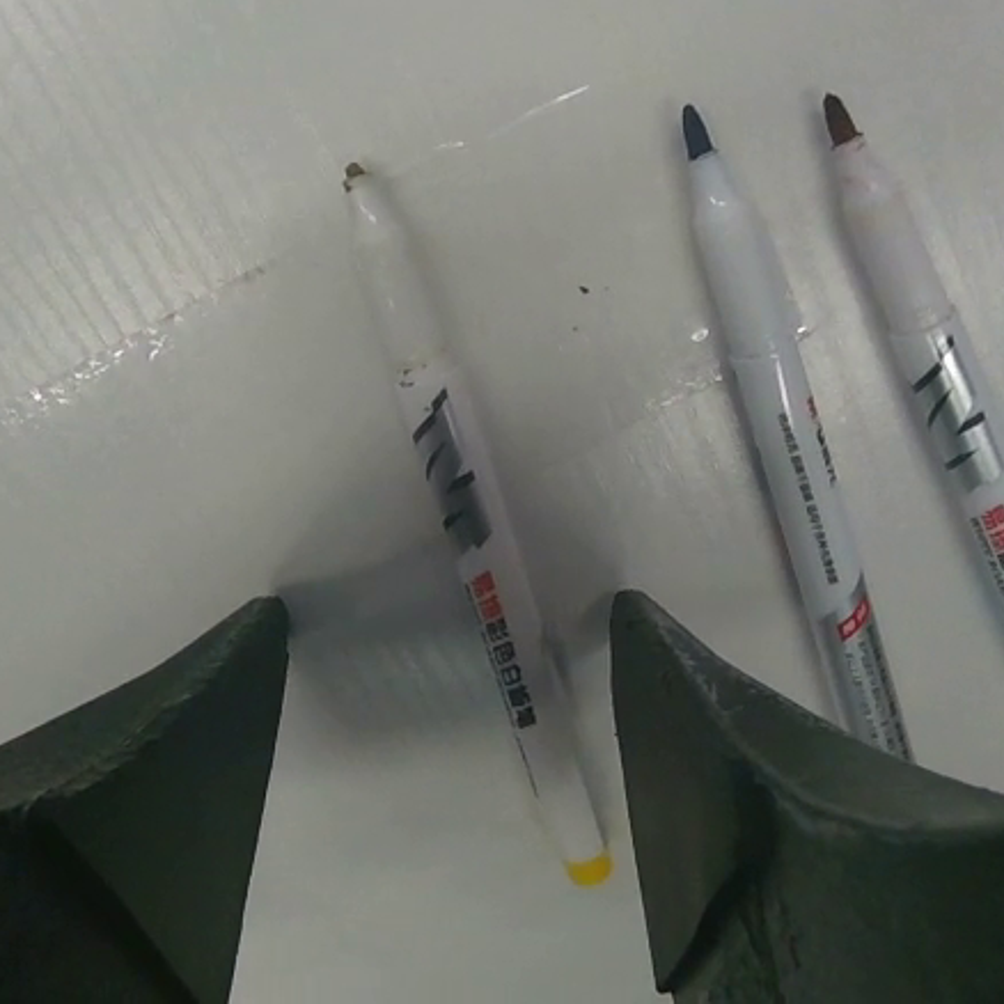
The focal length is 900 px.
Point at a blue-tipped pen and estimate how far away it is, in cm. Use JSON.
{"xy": [787, 455], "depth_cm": 13.5}
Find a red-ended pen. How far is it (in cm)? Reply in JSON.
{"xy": [966, 468], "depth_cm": 13.8}
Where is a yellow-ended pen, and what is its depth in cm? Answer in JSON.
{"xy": [455, 489], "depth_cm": 13.7}
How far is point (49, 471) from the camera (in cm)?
13.9
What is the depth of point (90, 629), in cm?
14.9
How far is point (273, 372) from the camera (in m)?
0.135
